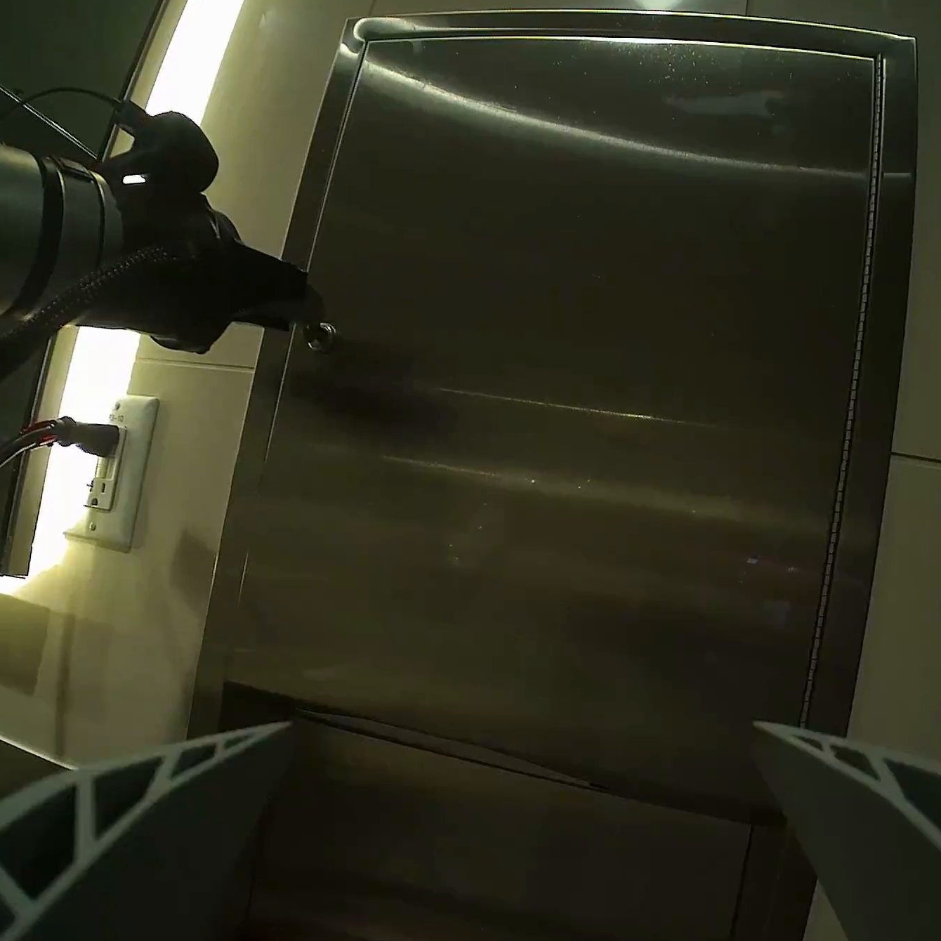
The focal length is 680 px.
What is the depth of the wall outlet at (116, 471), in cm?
53.2
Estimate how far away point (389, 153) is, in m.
0.482
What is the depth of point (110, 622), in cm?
50.5
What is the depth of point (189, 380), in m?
0.508
